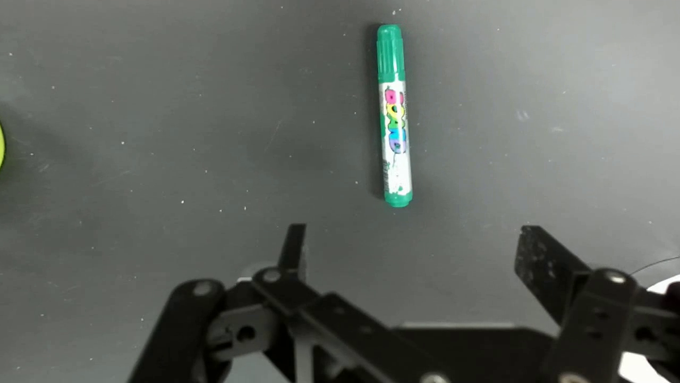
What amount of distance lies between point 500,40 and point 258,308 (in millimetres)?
234

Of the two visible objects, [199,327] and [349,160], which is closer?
[199,327]

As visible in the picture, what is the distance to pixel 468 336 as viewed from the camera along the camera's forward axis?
93mm

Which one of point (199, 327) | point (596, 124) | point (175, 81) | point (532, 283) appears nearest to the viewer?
point (199, 327)

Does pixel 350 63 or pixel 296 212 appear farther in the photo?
pixel 296 212

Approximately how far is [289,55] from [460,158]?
0.140m

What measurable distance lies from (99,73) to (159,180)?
0.257 feet

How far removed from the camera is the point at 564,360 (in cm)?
7.4

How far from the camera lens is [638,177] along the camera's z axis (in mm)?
295

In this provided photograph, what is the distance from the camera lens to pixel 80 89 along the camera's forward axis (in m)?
0.256

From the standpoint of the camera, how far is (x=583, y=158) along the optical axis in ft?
0.944

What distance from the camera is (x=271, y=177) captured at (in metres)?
0.284

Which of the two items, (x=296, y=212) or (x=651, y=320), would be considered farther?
(x=296, y=212)

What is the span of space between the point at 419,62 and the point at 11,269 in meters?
0.345

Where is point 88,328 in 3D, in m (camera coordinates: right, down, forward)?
(-0.213, 0.113, 0.327)

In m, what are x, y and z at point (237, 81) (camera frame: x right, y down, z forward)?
(-0.070, -0.075, 0.258)

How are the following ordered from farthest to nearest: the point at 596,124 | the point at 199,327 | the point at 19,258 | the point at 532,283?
the point at 19,258, the point at 596,124, the point at 532,283, the point at 199,327

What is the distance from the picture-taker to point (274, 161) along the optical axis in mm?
280

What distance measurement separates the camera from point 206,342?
3.55 inches

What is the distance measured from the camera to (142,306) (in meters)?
0.321

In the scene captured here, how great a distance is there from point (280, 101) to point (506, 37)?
155mm

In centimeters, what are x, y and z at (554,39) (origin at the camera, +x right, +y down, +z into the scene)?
(13.9, -10.2, 25.6)

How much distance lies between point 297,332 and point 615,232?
315mm
